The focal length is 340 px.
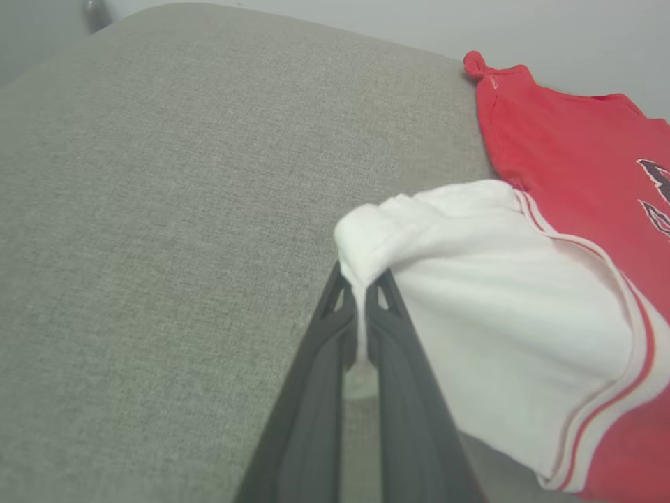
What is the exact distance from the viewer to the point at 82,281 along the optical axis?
0.607 feet

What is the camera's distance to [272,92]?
28.8 centimetres

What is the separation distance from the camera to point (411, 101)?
302 millimetres

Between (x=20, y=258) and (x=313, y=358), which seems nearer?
(x=313, y=358)

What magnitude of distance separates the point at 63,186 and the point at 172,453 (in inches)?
6.66

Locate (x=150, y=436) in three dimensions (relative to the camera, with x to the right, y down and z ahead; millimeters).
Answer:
(-78, 79, 154)

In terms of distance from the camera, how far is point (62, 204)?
0.687ft

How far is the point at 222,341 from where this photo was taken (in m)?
0.173

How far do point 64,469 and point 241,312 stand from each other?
92mm

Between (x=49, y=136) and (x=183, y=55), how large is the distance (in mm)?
142

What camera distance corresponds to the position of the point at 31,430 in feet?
0.502

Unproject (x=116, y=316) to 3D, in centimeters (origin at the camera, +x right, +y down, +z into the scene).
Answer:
(-10.6, 3.1, 17.7)

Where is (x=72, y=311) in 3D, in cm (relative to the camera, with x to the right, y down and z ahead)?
(-12.7, 2.9, 17.7)

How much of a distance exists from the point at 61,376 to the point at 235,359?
0.076 m

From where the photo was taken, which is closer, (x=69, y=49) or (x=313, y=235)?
(x=313, y=235)

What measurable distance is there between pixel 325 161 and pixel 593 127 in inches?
10.90

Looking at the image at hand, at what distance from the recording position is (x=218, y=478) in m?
0.147

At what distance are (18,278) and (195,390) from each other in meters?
0.111

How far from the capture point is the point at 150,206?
211mm

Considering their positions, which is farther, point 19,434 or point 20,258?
point 20,258

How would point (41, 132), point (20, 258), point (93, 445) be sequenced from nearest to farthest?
point (93, 445) < point (20, 258) < point (41, 132)

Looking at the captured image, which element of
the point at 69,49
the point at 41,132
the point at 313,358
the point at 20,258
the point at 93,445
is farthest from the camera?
the point at 69,49

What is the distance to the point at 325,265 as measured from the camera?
19.5 cm
